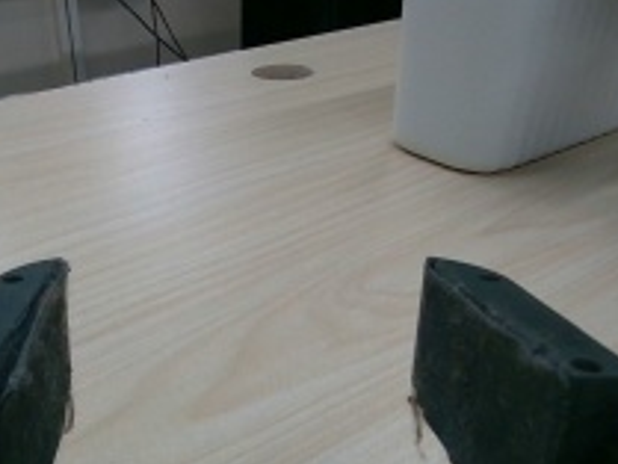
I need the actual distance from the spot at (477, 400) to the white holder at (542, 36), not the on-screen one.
roughly 258 millimetres
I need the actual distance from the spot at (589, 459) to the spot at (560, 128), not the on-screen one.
roughly 306 millimetres
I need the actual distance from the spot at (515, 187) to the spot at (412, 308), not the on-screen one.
roughly 125 millimetres
